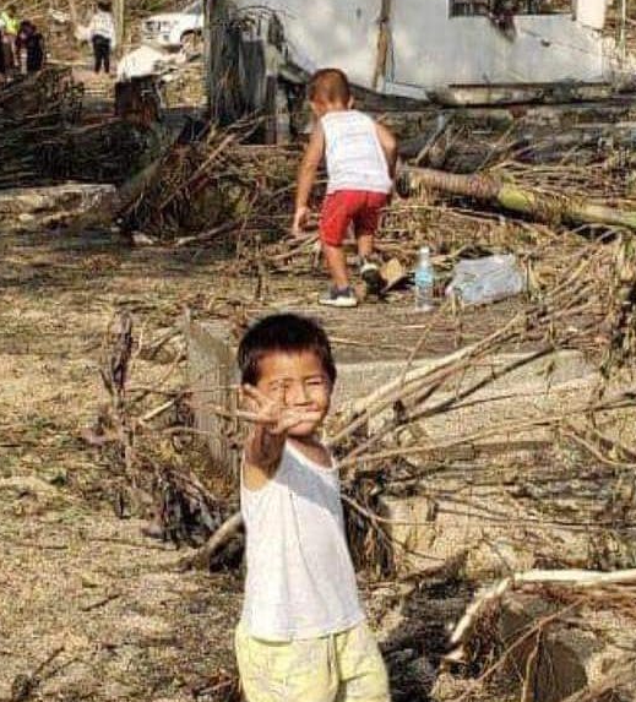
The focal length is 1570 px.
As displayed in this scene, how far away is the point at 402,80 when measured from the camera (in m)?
20.9

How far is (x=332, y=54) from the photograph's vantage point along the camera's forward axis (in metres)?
20.5

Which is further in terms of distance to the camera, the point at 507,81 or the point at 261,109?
the point at 507,81

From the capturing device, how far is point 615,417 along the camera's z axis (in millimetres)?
4818

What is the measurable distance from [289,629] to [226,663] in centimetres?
88

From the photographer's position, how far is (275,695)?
10.9 feet

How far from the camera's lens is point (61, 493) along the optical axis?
18.1 feet

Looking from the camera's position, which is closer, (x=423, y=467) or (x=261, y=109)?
(x=423, y=467)

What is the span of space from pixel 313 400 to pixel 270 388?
3.6 inches

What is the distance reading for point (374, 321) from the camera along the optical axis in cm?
655

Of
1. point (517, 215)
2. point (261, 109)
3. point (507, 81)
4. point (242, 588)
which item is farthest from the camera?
point (507, 81)

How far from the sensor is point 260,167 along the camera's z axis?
10825mm

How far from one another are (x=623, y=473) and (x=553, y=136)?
775cm

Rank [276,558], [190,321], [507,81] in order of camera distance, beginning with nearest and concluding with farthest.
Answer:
1. [276,558]
2. [190,321]
3. [507,81]

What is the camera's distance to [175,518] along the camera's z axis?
195 inches

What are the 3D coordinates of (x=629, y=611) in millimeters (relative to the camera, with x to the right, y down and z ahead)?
(738, 617, 3817)

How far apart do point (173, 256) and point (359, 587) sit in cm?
608

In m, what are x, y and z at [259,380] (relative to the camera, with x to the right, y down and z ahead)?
(-0.12, 0.06, 3.23)

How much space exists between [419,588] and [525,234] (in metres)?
4.61

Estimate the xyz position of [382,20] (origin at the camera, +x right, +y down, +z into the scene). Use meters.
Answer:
(0.86, -4.34, 20.43)

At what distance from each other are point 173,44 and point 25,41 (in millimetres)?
9115

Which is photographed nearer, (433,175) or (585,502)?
(585,502)

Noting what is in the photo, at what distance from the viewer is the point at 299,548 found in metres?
3.33
